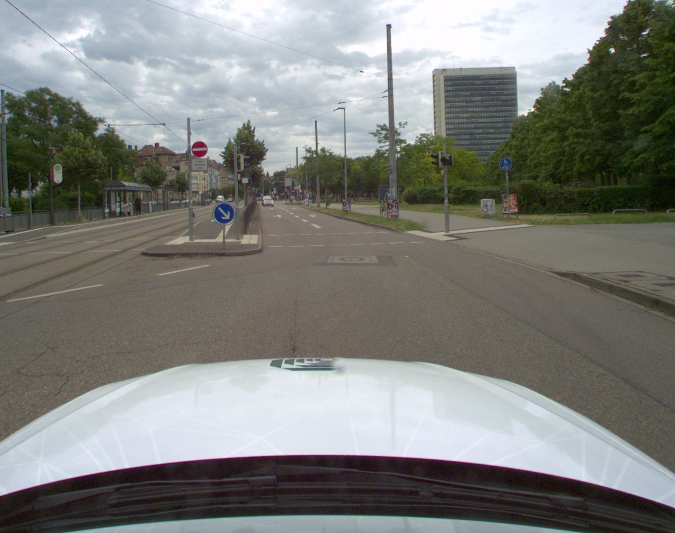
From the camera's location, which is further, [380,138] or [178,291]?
[380,138]

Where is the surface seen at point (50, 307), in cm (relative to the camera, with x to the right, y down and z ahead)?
(-415, 60, 594)

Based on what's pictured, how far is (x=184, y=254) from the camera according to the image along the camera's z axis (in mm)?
11289

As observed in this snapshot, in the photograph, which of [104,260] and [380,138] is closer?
[104,260]

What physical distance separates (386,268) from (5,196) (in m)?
38.2

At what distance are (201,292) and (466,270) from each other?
5302mm

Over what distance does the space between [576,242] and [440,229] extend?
21.2ft

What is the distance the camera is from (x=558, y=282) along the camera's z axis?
7.88 metres

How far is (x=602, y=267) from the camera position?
8582 mm

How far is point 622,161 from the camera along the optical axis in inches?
1032

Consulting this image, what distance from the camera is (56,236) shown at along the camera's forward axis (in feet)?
61.6

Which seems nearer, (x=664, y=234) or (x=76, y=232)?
(x=664, y=234)

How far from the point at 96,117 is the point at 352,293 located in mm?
48544

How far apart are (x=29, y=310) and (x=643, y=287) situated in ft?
28.7

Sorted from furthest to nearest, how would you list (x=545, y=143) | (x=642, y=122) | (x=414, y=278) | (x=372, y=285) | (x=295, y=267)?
1. (x=545, y=143)
2. (x=642, y=122)
3. (x=295, y=267)
4. (x=414, y=278)
5. (x=372, y=285)

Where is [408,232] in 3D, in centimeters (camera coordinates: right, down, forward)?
(292, -148, 1814)

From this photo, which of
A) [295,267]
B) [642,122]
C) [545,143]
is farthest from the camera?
[545,143]

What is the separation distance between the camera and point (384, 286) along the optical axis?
757cm

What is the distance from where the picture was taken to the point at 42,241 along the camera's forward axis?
16632 millimetres

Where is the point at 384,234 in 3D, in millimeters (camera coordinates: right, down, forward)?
(1824, -1304, 17205)

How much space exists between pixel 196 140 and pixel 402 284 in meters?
10.6

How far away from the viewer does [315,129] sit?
2086 inches

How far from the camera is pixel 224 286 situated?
24.4 feet
